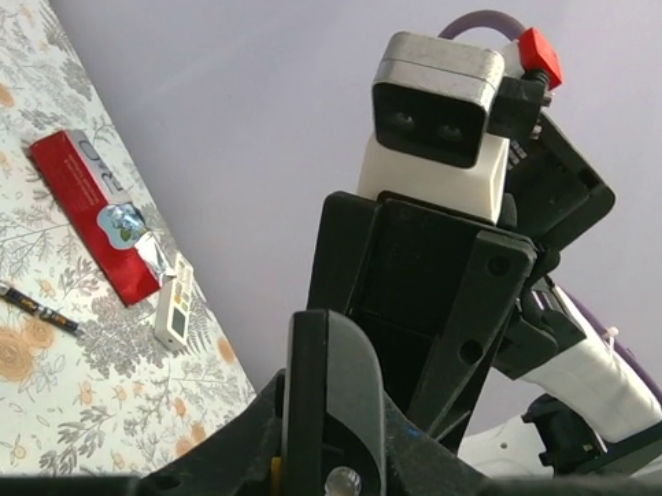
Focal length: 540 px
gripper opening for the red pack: 6.2 cm
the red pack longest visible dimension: 18.1 cm
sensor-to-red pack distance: 54.5 cm
